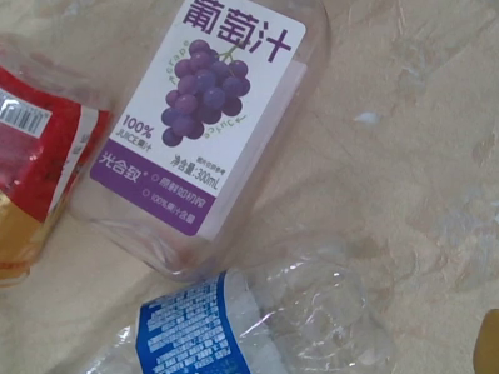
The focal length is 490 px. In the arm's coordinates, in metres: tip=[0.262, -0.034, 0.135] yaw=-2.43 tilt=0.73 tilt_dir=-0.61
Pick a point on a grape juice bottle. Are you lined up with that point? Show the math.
Grape juice bottle: at (170, 188)
Spot straight below the gripper: (281, 305)
Offset right in the image ≈ -0.042 m
Offset up in the image ≈ 0.043 m
Image right, in the arm's axes = (cos(yaw), sin(yaw)) = (cos(-2.43), sin(-2.43)) = (-0.757, -0.653)
Image up, in the arm's axes = (-sin(yaw), cos(yaw)) = (0.653, -0.757)
Move = offset right × image right + offset up × image up = -0.042 × (-0.757, -0.653) + 0.043 × (0.653, -0.757) = (0.060, -0.005) m
New position = tip + move = (0.262, -0.034) + (0.060, -0.005) = (0.322, -0.039) m
Length of the move = √(0.060² + (-0.005)²) = 0.060 m
Lined up (within 0.02 m)? 0.060 ≥ 0.02, so no
